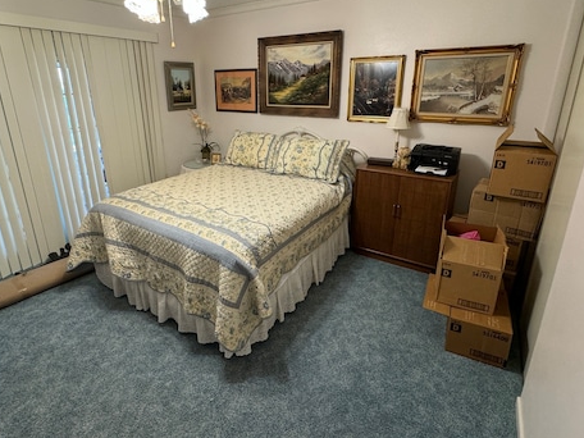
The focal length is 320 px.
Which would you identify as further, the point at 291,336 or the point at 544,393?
the point at 291,336

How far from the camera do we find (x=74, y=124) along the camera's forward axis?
9.08 ft

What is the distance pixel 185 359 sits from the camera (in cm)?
197

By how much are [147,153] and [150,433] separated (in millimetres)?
2843

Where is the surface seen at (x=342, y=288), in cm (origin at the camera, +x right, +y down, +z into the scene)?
(39, 54, 268)

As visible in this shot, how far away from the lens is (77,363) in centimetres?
189

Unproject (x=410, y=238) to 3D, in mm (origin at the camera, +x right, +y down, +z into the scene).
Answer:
(1019, 149, 2909)

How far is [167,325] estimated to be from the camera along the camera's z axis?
2.23 meters

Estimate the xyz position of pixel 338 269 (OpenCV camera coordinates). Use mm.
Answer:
(401, 431, 2961)

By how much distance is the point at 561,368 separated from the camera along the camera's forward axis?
126 cm

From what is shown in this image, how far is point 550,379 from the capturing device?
4.48 ft

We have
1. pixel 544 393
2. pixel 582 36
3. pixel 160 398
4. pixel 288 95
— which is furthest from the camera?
pixel 288 95

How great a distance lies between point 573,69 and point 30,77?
13.5ft

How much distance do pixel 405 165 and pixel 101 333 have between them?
2.73 metres

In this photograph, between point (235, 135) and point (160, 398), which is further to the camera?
point (235, 135)

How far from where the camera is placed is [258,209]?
2.29 m

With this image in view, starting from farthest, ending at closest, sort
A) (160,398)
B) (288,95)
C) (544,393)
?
1. (288,95)
2. (160,398)
3. (544,393)

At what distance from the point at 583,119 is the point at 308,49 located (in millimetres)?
2358

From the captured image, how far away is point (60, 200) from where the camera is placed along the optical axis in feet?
9.38

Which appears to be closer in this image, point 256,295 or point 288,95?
point 256,295

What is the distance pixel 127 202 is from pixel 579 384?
8.16 ft

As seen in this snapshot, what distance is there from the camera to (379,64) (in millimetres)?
2907

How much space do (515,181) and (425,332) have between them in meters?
1.16
